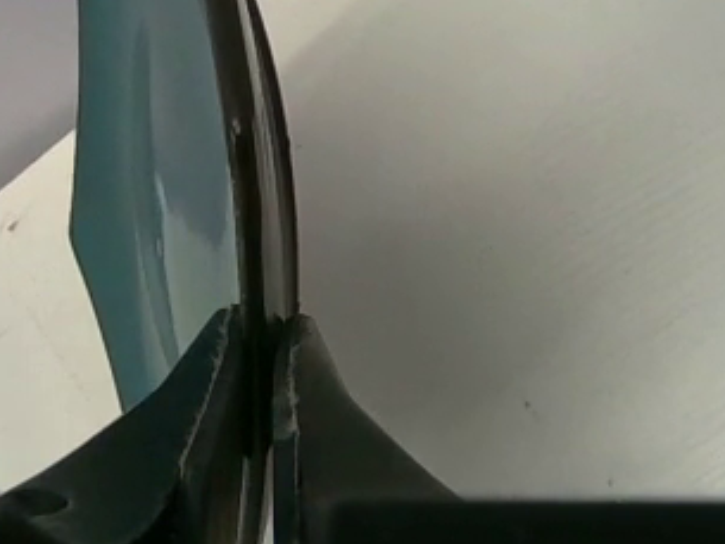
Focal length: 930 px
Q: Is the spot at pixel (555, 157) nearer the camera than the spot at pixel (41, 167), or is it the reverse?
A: The spot at pixel (555, 157)
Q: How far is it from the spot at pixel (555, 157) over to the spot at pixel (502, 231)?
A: Roughly 30 millimeters
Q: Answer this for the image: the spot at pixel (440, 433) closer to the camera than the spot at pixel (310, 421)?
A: No
